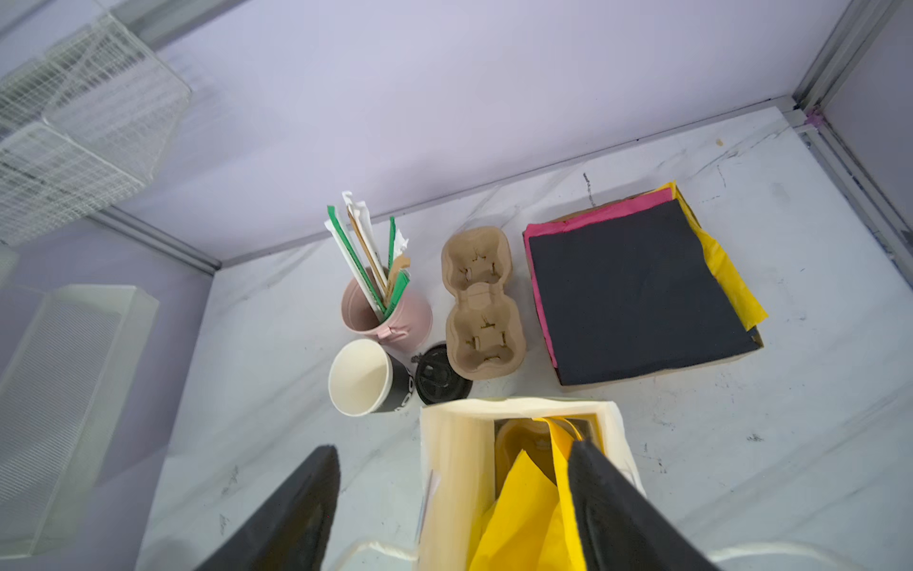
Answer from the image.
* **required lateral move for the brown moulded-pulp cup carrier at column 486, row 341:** right
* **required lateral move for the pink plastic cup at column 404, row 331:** left
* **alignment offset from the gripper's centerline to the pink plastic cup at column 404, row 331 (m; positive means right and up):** (-0.060, -0.174)
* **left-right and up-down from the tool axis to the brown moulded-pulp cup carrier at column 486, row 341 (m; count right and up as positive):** (0.056, -0.202)
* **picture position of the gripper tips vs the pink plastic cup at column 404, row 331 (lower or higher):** lower
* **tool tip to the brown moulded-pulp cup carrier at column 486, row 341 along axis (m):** 0.313
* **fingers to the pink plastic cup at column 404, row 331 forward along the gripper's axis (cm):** 29.9
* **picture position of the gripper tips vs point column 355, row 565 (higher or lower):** higher
